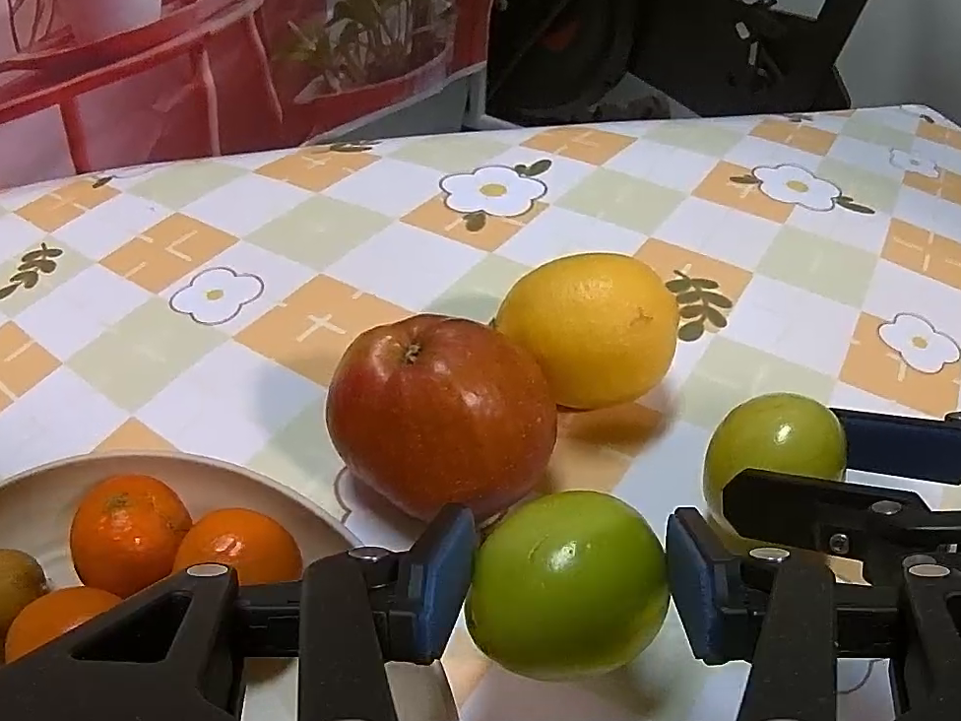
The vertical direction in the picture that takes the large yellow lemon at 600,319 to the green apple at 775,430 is down.
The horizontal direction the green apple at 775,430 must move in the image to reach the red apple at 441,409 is left.
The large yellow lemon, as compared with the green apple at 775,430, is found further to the left in the image.
